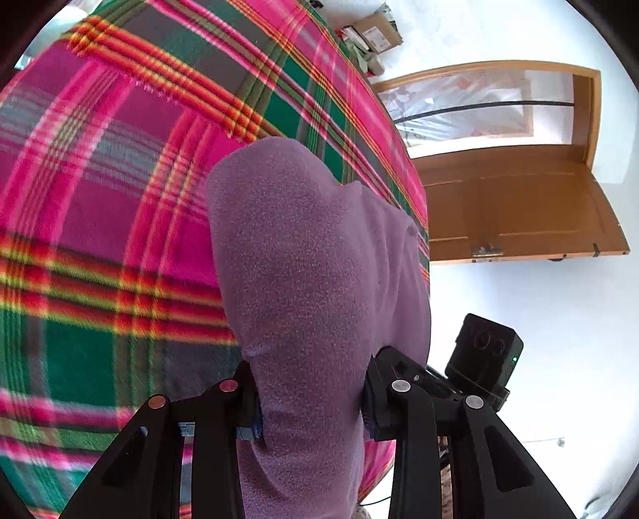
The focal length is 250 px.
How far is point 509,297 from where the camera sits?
112.3 cm

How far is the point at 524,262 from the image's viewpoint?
1.11 m

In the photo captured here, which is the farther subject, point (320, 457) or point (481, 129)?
point (481, 129)

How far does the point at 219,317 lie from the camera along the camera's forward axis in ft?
0.41

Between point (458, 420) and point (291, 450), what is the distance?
63mm

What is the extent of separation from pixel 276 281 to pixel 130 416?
9.6cm

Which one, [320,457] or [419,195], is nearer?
[320,457]

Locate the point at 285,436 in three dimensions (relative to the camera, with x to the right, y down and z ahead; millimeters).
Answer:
(-13, 61, 78)

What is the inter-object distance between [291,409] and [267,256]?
0.06 m

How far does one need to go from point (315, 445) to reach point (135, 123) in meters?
0.17

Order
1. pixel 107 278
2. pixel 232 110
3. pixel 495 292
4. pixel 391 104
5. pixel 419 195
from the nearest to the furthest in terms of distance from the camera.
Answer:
pixel 107 278, pixel 232 110, pixel 419 195, pixel 495 292, pixel 391 104

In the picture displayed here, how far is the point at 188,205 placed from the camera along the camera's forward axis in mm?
111

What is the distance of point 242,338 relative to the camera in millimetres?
84

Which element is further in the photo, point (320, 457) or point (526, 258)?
point (526, 258)

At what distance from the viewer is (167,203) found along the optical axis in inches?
3.98

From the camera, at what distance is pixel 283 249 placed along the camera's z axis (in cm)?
8.6

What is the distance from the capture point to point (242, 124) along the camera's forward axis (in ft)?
0.45

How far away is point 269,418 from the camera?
0.259ft

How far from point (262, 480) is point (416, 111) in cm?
190.4

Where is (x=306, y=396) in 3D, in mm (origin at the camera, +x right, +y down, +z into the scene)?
(-4, 43, 80)

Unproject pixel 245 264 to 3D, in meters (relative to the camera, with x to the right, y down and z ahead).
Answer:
(-0.026, -0.004, 0.086)

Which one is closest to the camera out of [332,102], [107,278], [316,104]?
[107,278]

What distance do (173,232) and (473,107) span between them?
6.219ft
